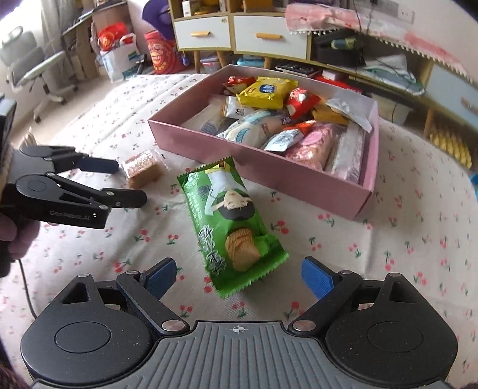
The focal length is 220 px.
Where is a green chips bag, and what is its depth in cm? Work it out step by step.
Location: (239, 250)
Edges: (198, 238), (256, 209)
Apparent span = sqrt((256 - 198)^2 + (238 - 209)^2) = 65 px
Physical span ≈ 4.7 cm
Depth = focal length * physical span / apparent span = 220 * 4.7 / 65 = 15.9 cm
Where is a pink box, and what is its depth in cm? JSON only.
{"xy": [337, 196], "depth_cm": 18.5}
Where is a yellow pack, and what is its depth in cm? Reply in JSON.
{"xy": [268, 93], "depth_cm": 25.8}
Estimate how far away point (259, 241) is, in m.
0.154
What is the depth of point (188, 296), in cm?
16.7
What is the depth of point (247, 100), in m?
0.268
